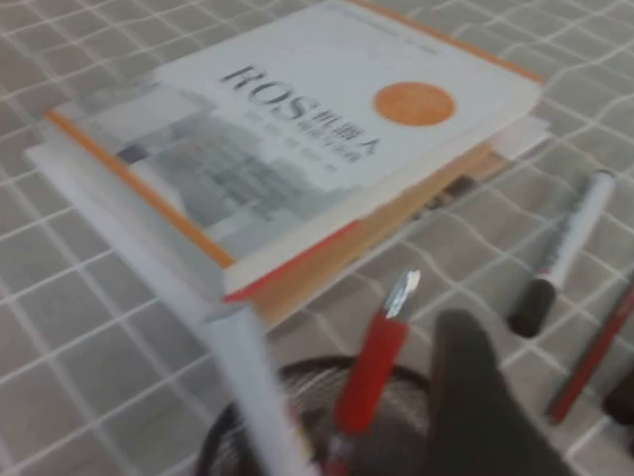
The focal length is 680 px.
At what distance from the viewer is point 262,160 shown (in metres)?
0.391

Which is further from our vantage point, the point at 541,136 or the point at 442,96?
the point at 541,136

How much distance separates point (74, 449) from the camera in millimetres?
305

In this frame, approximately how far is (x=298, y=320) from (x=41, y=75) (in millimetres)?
321

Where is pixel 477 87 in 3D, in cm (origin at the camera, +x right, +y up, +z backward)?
(10.5, 9.8, -45.0)

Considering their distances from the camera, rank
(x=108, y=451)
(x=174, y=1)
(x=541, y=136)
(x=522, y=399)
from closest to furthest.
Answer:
(x=108, y=451) → (x=522, y=399) → (x=541, y=136) → (x=174, y=1)

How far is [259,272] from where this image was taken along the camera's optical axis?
346 mm

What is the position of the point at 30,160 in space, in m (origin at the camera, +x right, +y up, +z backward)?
(-0.192, 0.052, -0.457)

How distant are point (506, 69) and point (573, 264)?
0.149 metres

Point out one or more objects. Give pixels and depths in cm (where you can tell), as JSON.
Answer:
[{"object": "red pen", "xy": [374, 363]}, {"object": "white pen", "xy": [255, 397], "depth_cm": 19.6}]

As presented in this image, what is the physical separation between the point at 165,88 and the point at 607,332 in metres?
0.301

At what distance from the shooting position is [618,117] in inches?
19.89

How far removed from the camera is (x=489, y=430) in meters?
0.076

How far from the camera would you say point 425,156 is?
400 mm

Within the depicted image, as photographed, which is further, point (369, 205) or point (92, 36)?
point (92, 36)

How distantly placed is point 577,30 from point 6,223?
48.9 cm

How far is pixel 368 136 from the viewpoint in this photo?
40.9 centimetres

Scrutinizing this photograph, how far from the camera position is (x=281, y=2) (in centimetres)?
63.7
